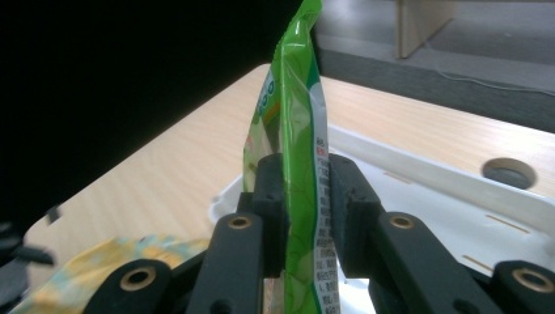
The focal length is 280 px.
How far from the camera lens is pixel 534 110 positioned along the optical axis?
44.32 inches

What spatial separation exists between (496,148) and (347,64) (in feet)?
5.056

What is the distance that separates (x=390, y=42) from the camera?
5.881ft

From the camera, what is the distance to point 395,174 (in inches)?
13.99

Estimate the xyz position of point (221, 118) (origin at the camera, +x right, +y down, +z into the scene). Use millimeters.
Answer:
(-109, -80, 573)

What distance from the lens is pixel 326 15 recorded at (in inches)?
93.57

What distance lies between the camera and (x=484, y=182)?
278 mm

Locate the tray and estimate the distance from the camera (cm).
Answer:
(458, 190), 30.5 cm

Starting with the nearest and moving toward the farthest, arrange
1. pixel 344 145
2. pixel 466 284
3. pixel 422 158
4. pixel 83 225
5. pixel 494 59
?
1. pixel 466 284
2. pixel 422 158
3. pixel 344 145
4. pixel 83 225
5. pixel 494 59

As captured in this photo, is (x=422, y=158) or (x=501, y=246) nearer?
(x=501, y=246)

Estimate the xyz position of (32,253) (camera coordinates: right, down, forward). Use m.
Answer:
(-0.282, 0.110, 0.326)

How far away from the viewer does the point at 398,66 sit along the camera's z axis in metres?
1.599

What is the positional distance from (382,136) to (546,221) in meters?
0.201

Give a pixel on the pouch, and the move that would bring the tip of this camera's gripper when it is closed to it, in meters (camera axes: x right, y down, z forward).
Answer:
(297,151), offset (-0.003, -0.010, -0.026)

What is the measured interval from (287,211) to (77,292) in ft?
0.872

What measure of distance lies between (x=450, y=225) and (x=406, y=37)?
1628 mm

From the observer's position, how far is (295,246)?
0.266 ft

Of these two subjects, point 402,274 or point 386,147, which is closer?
point 402,274

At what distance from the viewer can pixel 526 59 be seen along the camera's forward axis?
132.8cm
